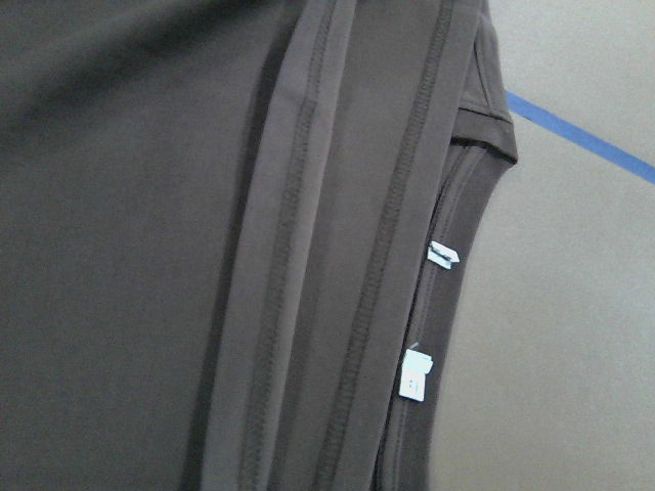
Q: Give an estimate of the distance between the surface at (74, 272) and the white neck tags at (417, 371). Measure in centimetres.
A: The distance is about 13.9 cm.
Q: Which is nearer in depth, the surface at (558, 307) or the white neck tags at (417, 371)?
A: The white neck tags at (417, 371) sits closer.
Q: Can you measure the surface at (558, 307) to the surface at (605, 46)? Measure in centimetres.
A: Best guess: 16.1 cm.
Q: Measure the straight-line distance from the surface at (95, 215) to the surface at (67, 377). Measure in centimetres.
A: I'd say 5.8 cm.
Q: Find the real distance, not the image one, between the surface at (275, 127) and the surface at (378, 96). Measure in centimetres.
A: About 5.2 cm.
